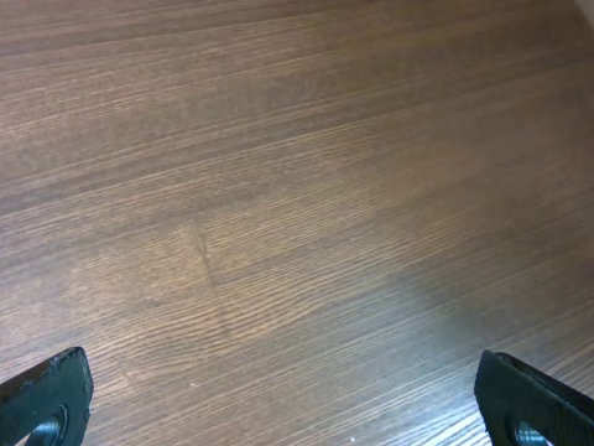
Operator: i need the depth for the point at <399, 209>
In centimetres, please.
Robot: 34.7 cm
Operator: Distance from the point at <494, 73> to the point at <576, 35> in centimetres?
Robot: 13.2 cm
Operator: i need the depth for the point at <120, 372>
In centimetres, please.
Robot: 27.2 cm
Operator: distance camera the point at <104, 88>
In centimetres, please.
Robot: 32.5 cm
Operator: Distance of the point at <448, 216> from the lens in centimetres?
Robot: 35.5 cm
